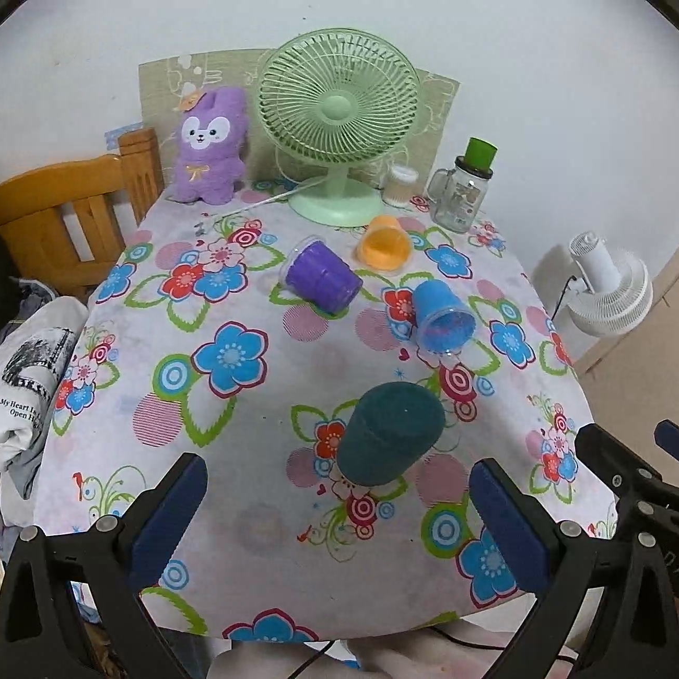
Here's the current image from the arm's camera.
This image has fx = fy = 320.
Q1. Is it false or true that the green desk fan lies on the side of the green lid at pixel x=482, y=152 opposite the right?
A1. True.

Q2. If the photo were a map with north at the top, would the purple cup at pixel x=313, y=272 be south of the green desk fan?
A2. Yes.

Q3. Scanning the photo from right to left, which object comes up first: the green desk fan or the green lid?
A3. The green lid.

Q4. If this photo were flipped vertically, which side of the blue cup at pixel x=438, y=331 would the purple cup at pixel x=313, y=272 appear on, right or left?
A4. Left.

